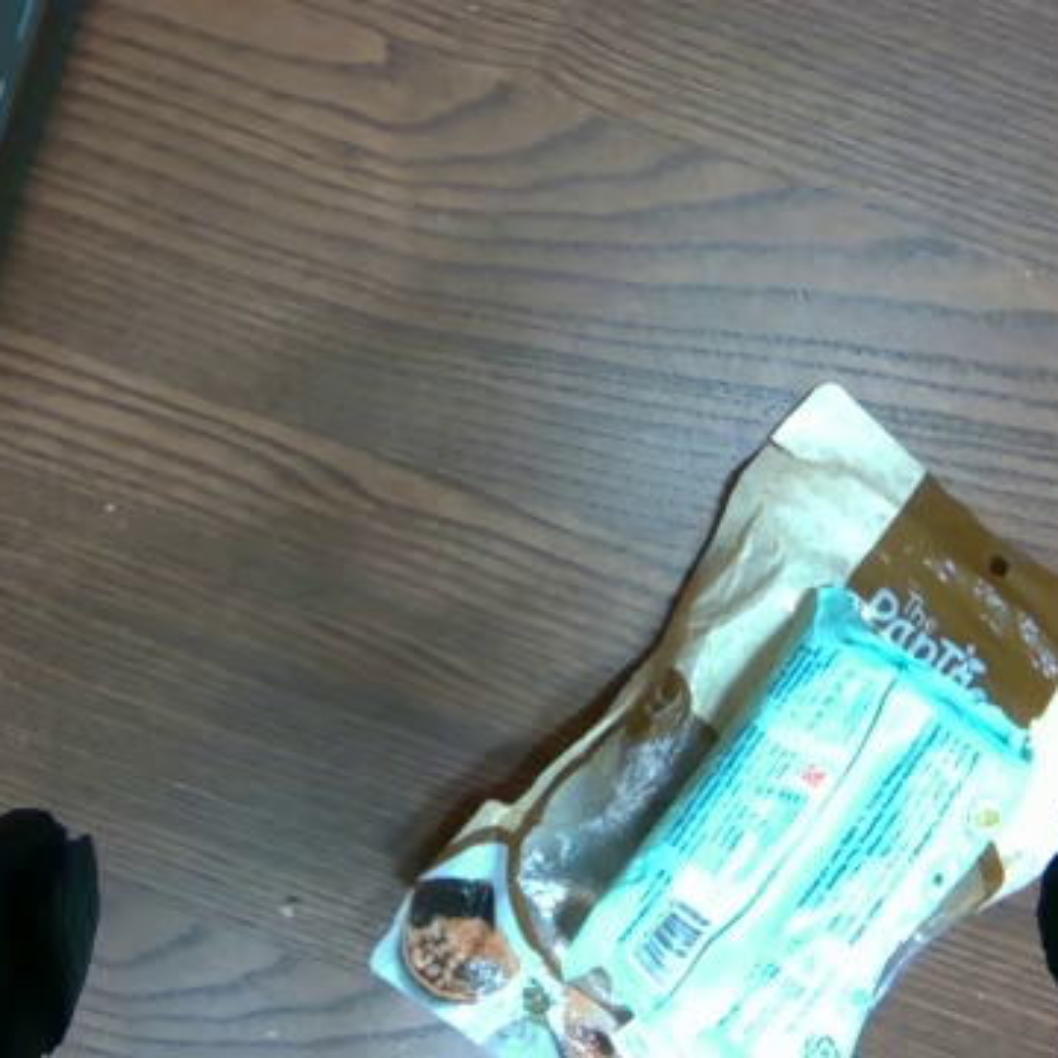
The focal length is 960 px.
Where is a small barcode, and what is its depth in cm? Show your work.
Pixel: (671, 941)
Endpoints: (648, 974), (693, 912)
Size in the image = sqrt((693 - 648)^2 + (974 - 912)^2) = 77 px
Actual size: about 2.1 cm
Depth = focal length * actual size / size in the image = 960 * 2.1 / 77 = 26.2 cm
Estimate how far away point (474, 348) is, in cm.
29.7
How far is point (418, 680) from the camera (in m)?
0.303
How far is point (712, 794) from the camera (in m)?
0.257
